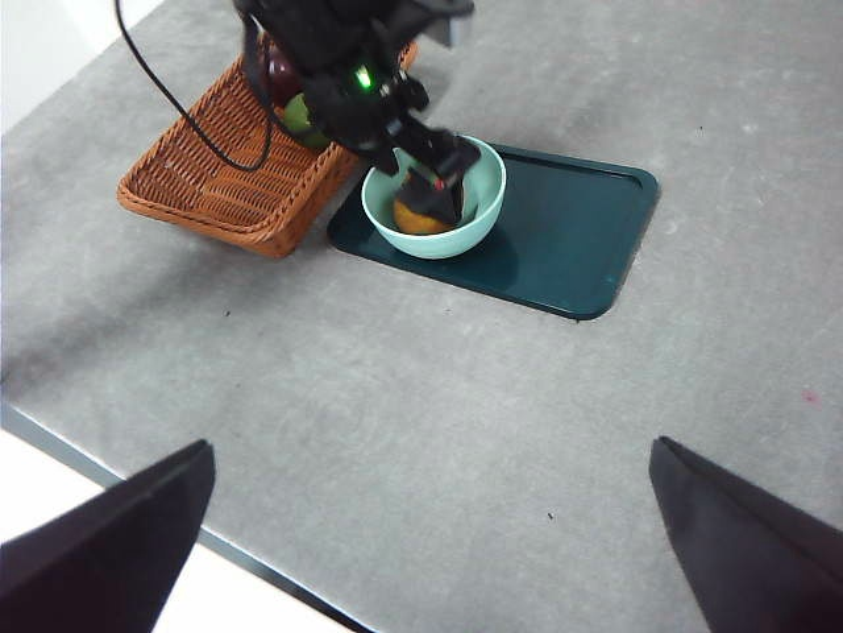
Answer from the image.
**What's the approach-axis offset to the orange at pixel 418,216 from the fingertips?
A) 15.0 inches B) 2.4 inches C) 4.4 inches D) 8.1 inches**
A)

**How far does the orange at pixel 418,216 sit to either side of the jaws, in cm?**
left 1.1 centimetres

